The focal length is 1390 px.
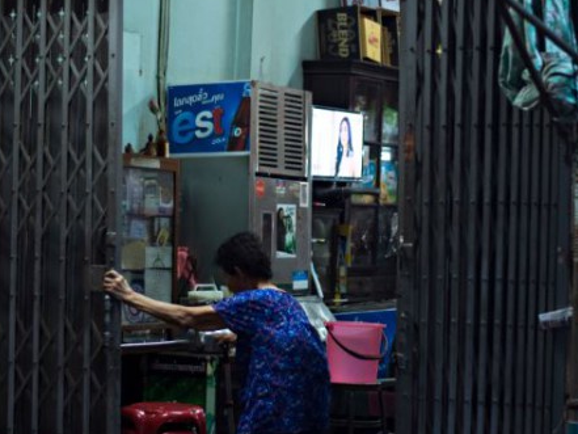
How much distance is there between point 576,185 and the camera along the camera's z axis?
5.29 metres

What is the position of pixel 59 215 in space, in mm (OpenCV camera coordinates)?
(-1140, -7, 6928)

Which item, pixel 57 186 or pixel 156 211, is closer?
pixel 57 186

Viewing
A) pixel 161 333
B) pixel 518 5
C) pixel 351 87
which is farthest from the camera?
pixel 351 87

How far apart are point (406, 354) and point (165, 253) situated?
10.3ft

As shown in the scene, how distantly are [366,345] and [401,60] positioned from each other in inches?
86.2

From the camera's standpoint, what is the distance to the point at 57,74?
696 centimetres

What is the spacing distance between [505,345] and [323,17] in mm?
6726

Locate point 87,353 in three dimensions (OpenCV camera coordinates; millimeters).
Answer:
(-985, 664, 6828)

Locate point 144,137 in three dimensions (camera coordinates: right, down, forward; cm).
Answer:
(-106, -59, 1025)

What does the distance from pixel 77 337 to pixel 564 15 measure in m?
2.94

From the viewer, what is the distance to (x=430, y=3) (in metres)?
6.05

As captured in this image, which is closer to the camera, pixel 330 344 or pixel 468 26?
pixel 468 26

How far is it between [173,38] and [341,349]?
3766mm

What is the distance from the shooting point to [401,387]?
6.09 metres

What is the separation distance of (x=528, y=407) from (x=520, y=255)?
637 millimetres

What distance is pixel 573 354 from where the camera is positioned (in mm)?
5301

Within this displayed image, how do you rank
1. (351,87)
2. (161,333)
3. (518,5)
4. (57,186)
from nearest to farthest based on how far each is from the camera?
1. (518,5)
2. (57,186)
3. (161,333)
4. (351,87)

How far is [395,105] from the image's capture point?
13.0 metres

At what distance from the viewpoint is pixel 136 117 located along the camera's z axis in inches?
400

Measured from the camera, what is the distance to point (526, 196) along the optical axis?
588 cm

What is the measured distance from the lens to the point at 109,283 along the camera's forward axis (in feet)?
21.7
